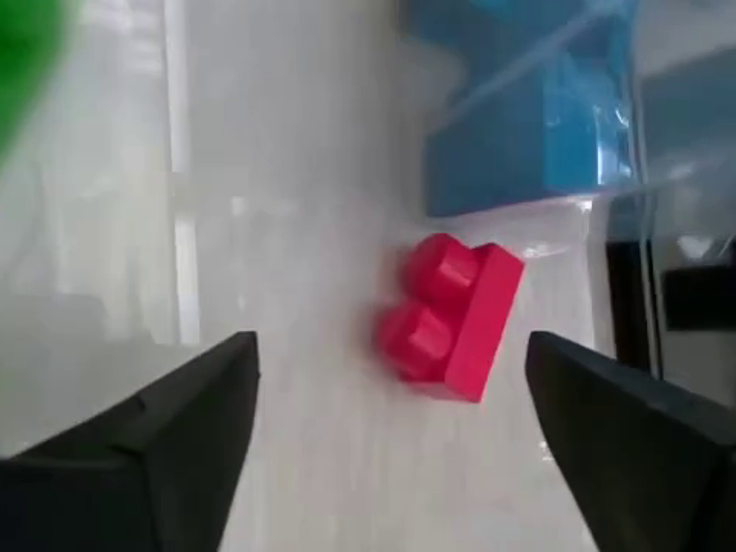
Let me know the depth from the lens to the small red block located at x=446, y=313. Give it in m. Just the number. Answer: 0.19
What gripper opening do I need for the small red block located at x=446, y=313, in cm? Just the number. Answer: 4
